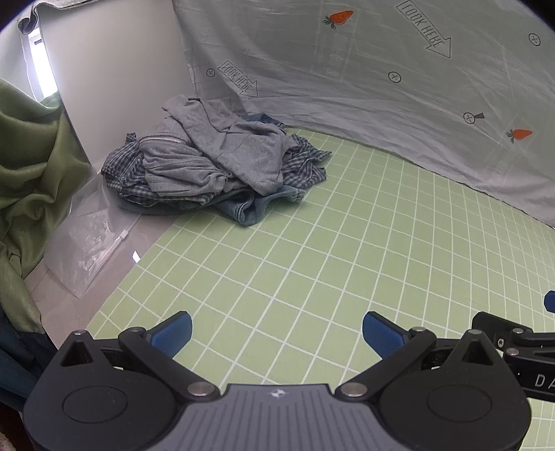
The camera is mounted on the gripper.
* **sensor-to-green grid mat at (312, 250) distance:** 36.7 cm
* **the surface at (405, 164) vs the surface at (237, 203) depth delta:** 11.0 cm
* **depth reading for the white panel at (114, 87):** 43.6 cm
* **the surface at (374, 439) depth:** 4.2 cm
* **the surface at (430, 198) z distance from camera:** 43.9 cm
* **depth to the surface at (233, 51):** 52.8 cm
* **3D distance between the green grid mat at (312, 250) and the white panel at (114, 87):** 59.4 cm
* **front-most of the surface at (355, 350), the surface at (75, 250):** the surface at (355, 350)
